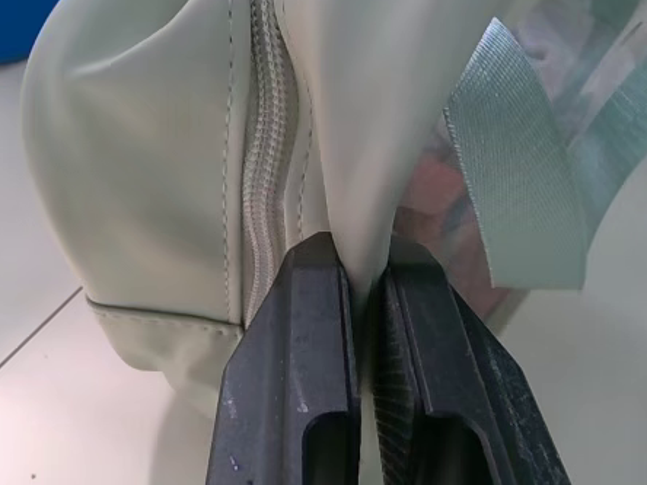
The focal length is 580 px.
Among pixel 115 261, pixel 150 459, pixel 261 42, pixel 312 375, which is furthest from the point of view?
pixel 150 459

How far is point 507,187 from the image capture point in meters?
0.097

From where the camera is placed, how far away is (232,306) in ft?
0.429

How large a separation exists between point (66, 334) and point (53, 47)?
0.148m

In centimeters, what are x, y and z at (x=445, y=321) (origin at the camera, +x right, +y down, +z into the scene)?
(1.5, 1.0, 7.2)

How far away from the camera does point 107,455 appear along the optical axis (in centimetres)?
19.5

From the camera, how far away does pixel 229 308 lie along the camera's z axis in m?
0.131

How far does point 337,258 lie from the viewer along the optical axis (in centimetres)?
8.6

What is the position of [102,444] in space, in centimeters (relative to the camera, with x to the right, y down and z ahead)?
(-7.6, 7.0, 19.7)

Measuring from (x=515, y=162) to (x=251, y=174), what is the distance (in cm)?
4.7

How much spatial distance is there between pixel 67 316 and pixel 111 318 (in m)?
0.099

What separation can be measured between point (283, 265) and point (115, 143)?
4.9 cm

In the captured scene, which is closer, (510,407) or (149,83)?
(510,407)

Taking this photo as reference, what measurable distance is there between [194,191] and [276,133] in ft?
0.075

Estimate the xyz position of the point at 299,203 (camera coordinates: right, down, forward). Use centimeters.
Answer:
(-0.5, -0.7, 10.9)

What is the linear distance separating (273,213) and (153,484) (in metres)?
0.122

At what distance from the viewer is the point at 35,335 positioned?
0.225m

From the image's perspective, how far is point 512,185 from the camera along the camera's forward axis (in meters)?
0.097

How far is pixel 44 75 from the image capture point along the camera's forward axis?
10.6 centimetres

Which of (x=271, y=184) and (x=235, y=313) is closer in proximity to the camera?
(x=271, y=184)

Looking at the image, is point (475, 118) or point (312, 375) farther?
point (475, 118)

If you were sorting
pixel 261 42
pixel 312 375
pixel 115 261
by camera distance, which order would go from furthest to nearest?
pixel 115 261, pixel 261 42, pixel 312 375

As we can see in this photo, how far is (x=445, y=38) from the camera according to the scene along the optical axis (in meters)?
0.077
